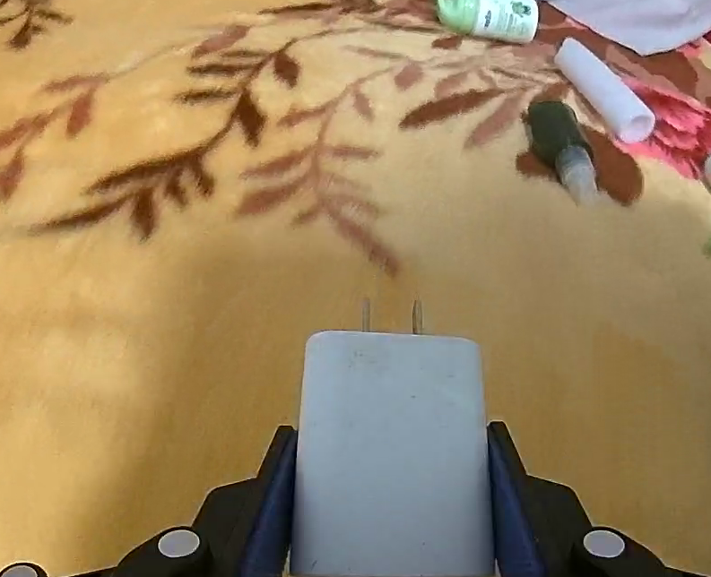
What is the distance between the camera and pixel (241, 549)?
7.5 cm
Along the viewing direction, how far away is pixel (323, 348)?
12.0 cm
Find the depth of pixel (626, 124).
34.3 cm
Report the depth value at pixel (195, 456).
14.3 cm
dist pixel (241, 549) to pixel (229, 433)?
7.6 cm
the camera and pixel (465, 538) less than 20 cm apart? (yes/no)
Yes
